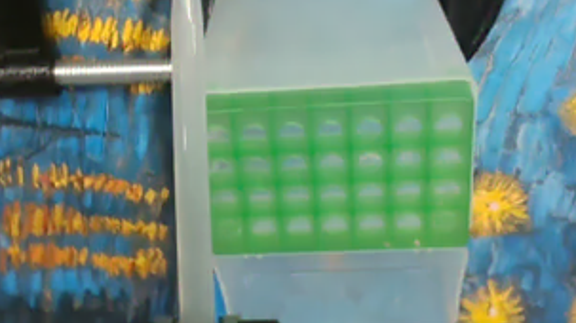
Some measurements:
Along the camera's viewing axis, the spot at (115, 295) is 619 millimetres out.
In this photo, of the spot at (52, 37) and the spot at (299, 152), the one closer to the camera is the spot at (299, 152).
The estimated depth of the spot at (390, 301) from the camera is 493 millimetres.
The Euclidean distance from the spot at (115, 295) to the spot at (52, 37) measures 209 millimetres.
Of the two, the spot at (90, 198) and the spot at (345, 219), the farther is the spot at (90, 198).
